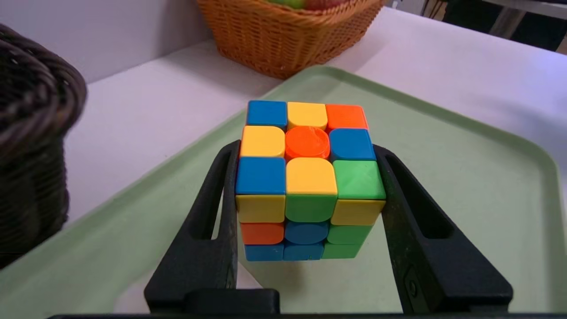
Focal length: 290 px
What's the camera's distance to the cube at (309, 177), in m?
The cube at (309, 177) sits about 0.11 m away.
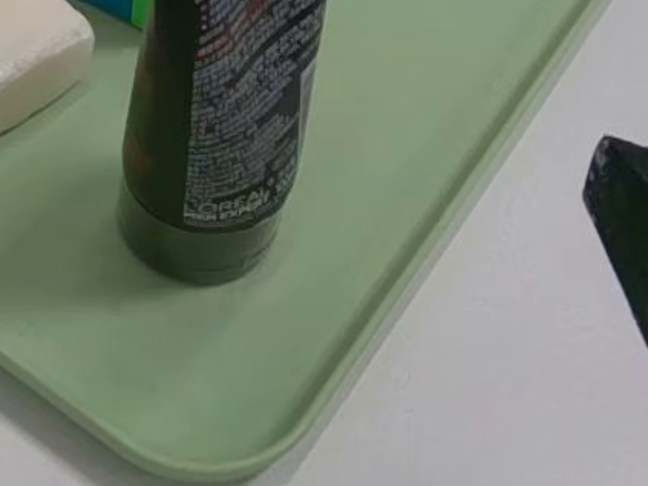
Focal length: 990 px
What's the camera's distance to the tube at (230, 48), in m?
The tube at (230, 48) sits about 0.21 m away.
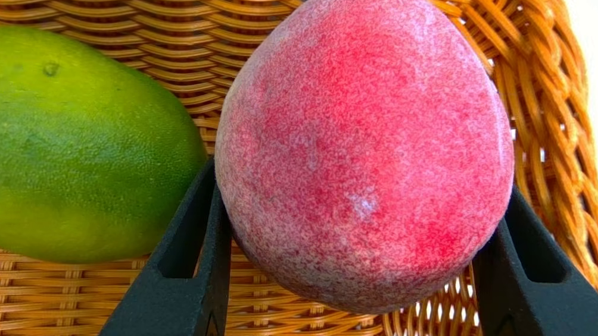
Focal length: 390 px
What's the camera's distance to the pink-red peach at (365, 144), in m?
The pink-red peach at (365, 144) sits about 0.07 m away.
